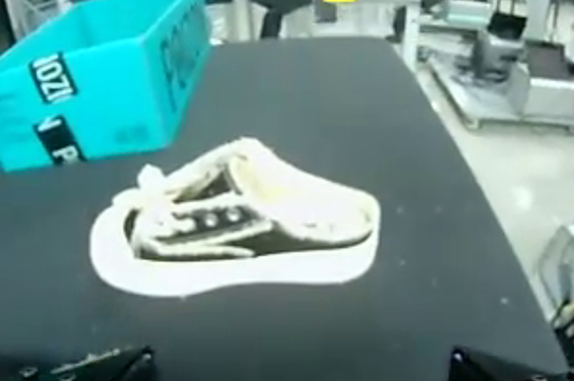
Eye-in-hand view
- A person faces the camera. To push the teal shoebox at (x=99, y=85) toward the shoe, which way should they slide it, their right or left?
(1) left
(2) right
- (1) left
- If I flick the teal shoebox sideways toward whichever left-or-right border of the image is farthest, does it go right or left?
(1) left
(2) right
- (2) right
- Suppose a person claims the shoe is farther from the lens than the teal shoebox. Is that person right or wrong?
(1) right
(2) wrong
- (2) wrong
